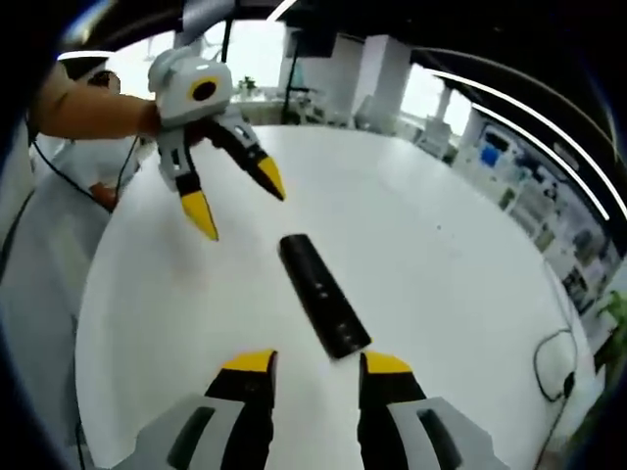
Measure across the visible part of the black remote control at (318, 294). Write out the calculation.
True span ≈ 4.1 cm
Edges: (303, 304), (336, 284)
Span in the image = √((336 - 303)² + (304 - 284)²) = 39 px
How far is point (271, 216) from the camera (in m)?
0.298
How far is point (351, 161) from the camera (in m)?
0.515
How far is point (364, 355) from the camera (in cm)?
9.5
